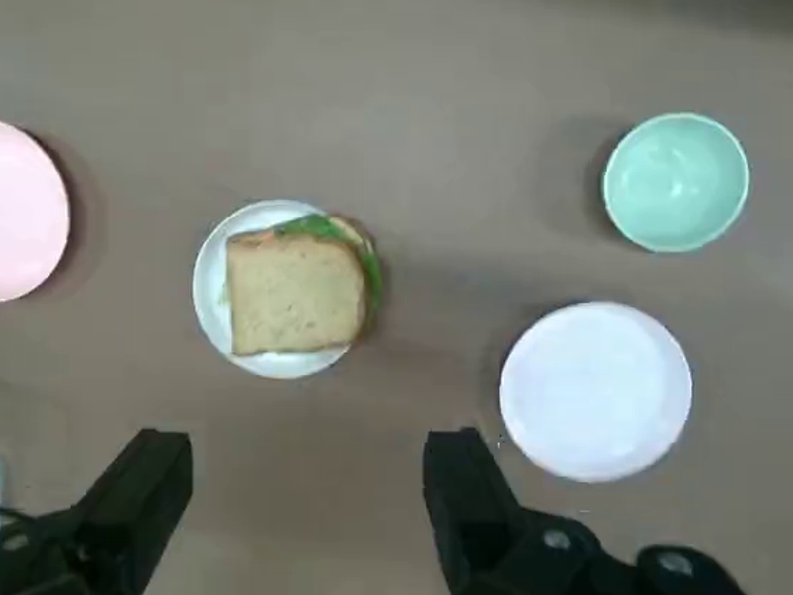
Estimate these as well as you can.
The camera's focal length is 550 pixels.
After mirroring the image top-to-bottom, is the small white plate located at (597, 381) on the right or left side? right
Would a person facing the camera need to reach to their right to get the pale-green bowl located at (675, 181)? no
